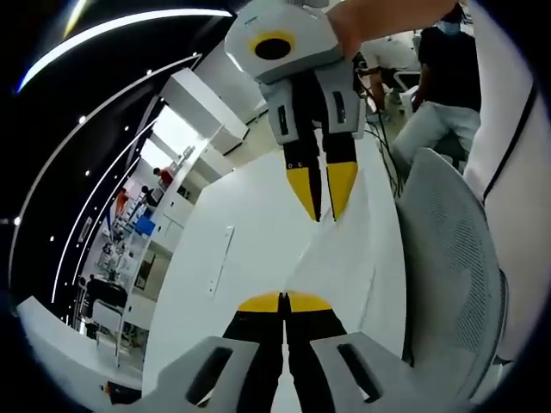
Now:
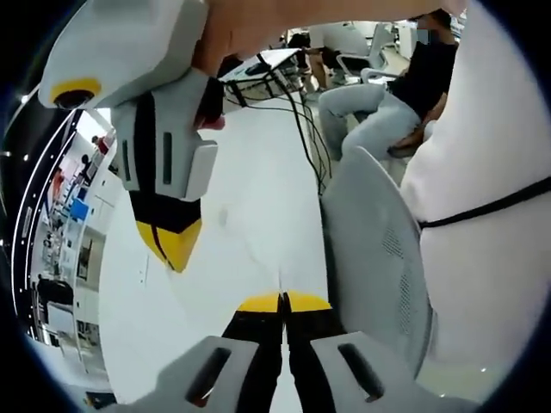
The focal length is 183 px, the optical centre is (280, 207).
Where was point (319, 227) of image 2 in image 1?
[398, 230]
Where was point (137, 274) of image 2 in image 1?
[206, 283]
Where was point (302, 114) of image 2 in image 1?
[370, 131]
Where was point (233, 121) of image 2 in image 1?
hidden
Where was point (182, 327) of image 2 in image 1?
hidden
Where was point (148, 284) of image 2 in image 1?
[218, 292]
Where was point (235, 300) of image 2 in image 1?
hidden
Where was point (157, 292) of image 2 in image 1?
[226, 300]
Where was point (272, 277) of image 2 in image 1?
[353, 282]
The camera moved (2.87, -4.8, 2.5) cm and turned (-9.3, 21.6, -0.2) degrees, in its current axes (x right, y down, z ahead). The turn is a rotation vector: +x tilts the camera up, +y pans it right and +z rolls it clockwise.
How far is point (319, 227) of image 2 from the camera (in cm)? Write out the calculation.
In image 1: (398, 230)
Lens distortion: too large to triangulate
Depth ≈ 36.4 cm
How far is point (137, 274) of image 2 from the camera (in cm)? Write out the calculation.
In image 1: (206, 283)
Lens distortion: too large to triangulate
Depth ≈ 47.8 cm
